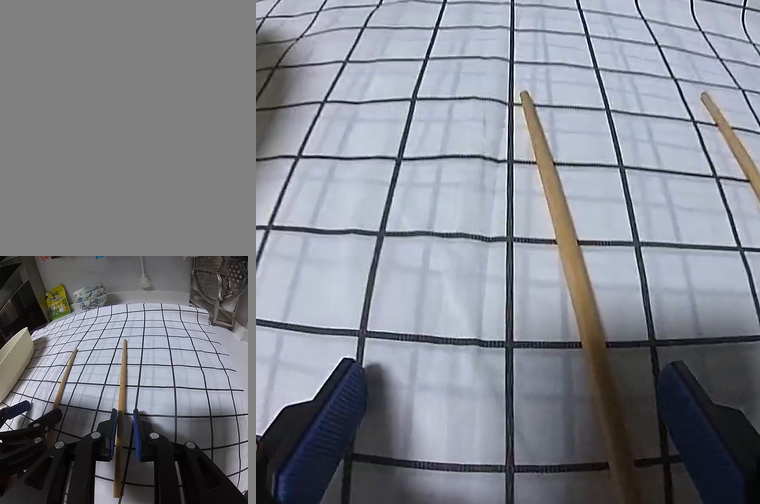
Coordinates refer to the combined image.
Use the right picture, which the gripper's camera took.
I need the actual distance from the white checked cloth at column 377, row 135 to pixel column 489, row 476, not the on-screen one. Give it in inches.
5.7
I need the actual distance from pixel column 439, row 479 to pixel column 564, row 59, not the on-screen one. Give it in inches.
8.3
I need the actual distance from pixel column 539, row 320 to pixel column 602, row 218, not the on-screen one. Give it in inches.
1.9
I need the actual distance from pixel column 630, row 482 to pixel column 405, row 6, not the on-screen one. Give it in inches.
11.5
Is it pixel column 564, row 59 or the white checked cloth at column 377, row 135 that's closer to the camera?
white checked cloth at column 377, row 135
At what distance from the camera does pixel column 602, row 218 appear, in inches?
6.1
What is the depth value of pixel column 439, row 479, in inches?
4.1
